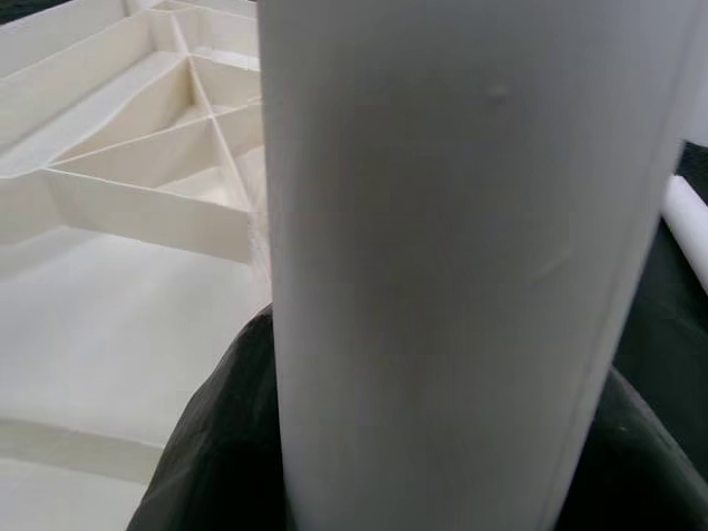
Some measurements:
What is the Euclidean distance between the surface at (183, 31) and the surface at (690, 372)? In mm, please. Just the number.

421

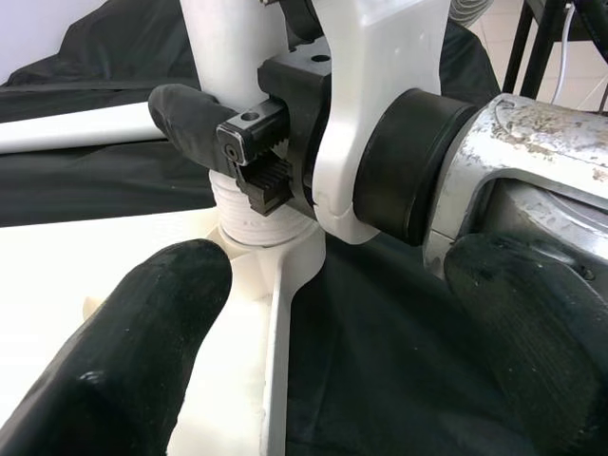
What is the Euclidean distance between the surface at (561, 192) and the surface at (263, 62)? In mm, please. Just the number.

99

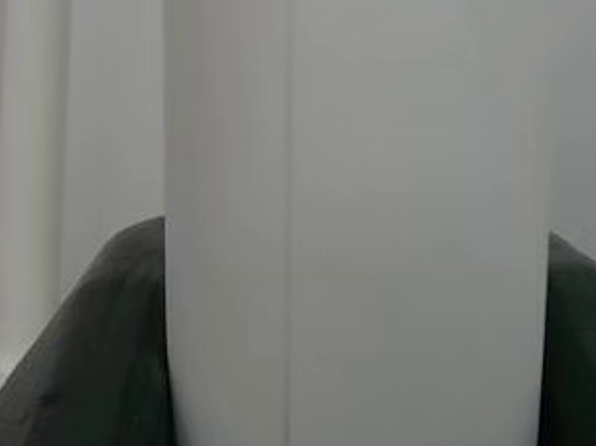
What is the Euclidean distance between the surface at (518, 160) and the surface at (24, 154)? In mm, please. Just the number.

370

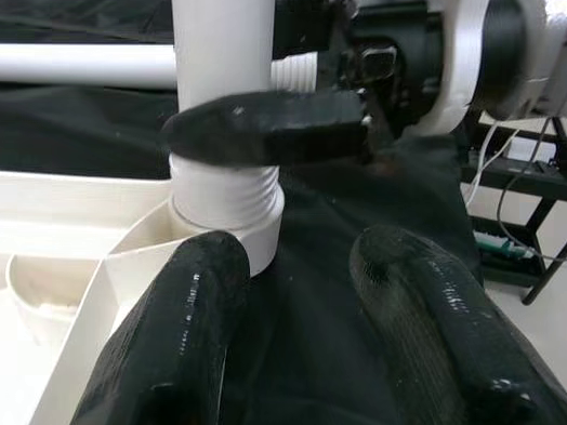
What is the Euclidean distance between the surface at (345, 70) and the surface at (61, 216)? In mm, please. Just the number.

162

